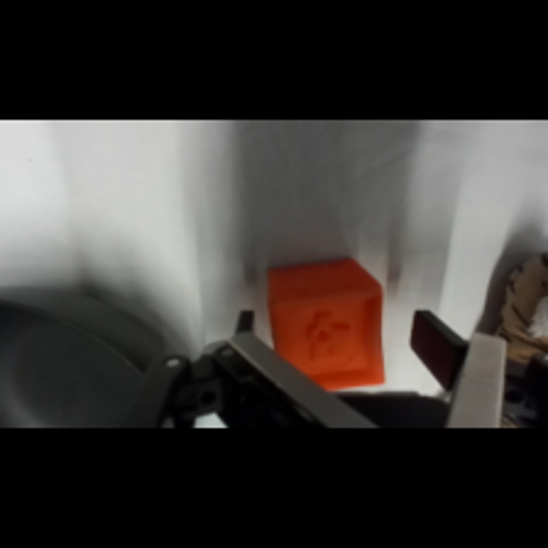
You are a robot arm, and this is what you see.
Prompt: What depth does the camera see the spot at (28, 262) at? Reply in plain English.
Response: Roughly 18.3 centimeters.

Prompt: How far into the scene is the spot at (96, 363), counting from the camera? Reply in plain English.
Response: The depth is 20.4 centimeters.

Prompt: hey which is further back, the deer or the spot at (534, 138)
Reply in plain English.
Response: I can't tell, because I don't see any deer.

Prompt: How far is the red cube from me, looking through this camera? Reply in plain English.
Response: It's about 14.6 centimeters away.

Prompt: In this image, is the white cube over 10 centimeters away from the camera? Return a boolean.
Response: There isn't a white cube in this view.

